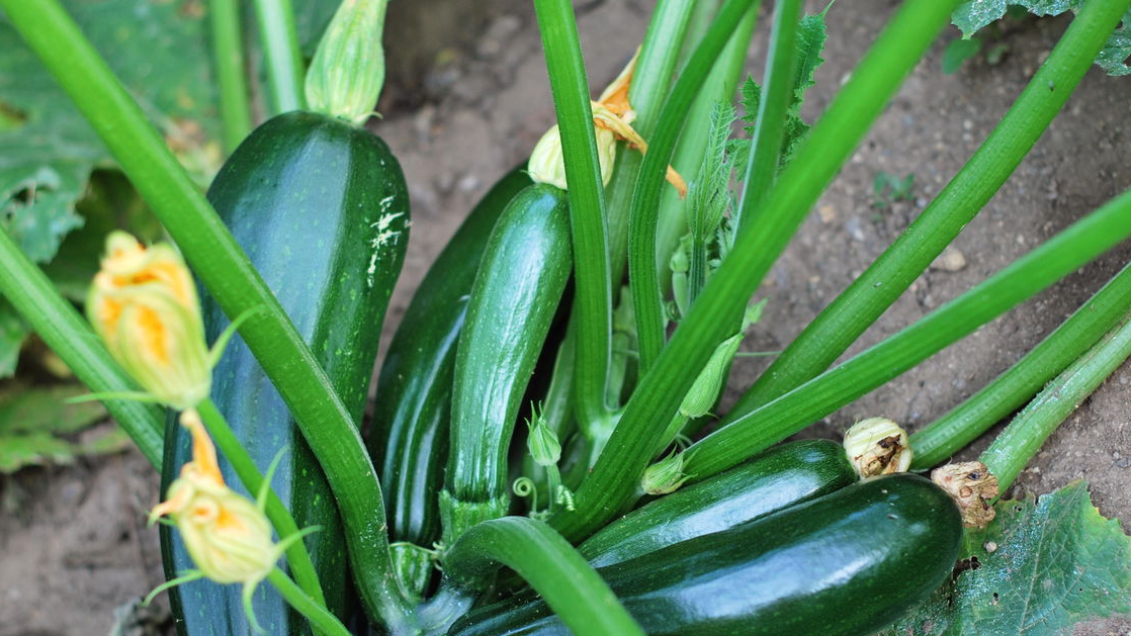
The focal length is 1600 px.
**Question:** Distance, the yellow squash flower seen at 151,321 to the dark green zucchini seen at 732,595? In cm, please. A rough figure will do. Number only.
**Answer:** 25

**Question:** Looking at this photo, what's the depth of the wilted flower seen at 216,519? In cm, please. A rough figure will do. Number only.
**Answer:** 46

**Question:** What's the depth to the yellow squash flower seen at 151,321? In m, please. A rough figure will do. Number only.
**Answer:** 0.45

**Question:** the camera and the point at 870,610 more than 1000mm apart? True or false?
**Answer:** False

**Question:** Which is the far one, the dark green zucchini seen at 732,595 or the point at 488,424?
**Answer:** point at 488,424

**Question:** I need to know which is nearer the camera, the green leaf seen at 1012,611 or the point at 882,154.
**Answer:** green leaf seen at 1012,611

